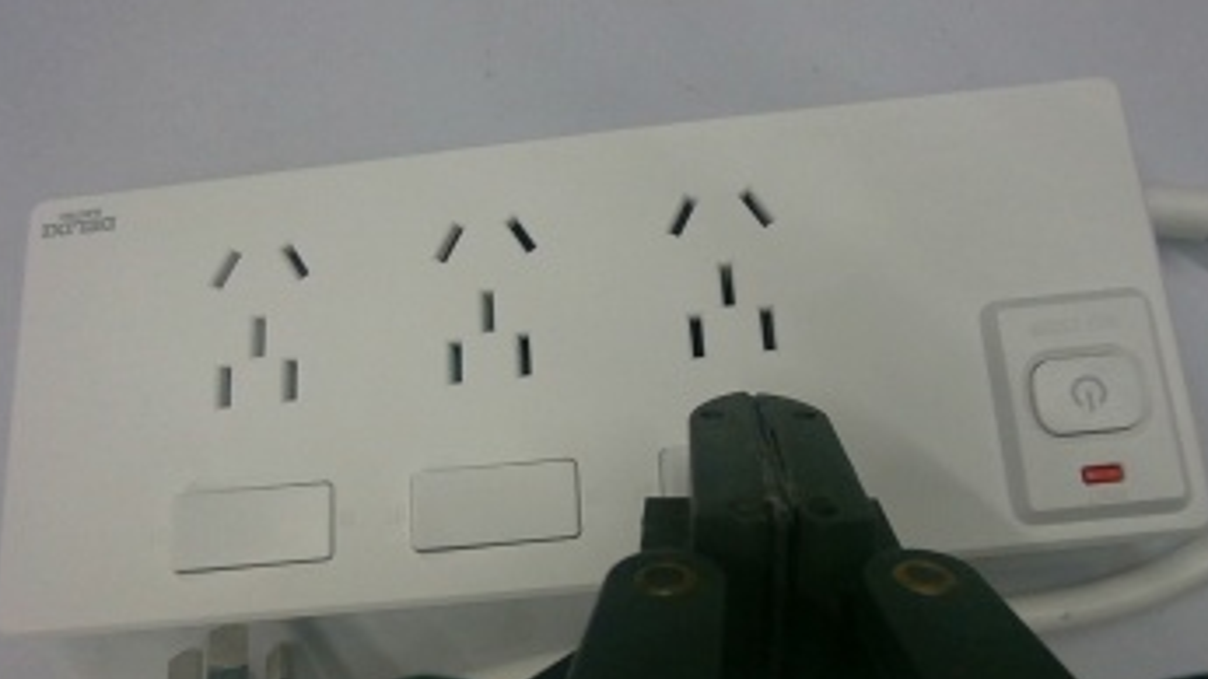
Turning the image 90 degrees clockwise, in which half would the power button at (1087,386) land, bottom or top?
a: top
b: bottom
b
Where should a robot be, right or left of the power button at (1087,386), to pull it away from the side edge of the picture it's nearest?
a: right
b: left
b
